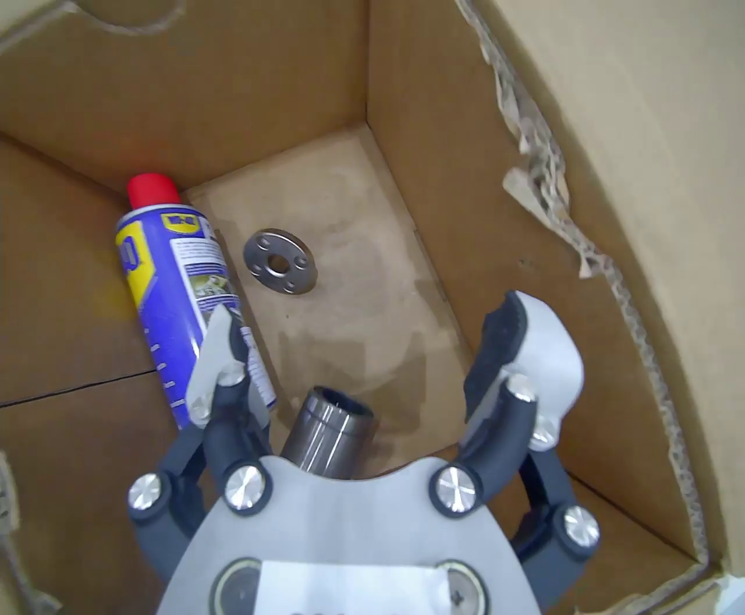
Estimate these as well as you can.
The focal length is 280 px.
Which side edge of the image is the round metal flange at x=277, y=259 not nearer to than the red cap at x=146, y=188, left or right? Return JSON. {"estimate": "left"}
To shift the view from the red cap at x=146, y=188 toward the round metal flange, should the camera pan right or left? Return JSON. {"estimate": "right"}
